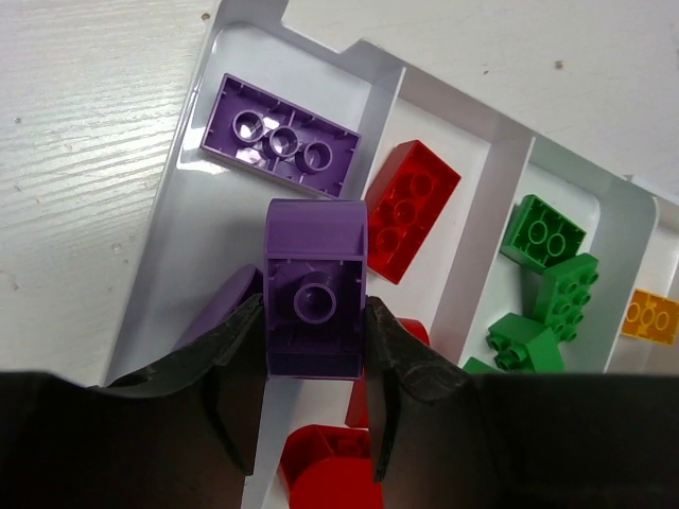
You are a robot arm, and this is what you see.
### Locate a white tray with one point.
160,249

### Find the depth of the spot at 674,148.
300 mm.

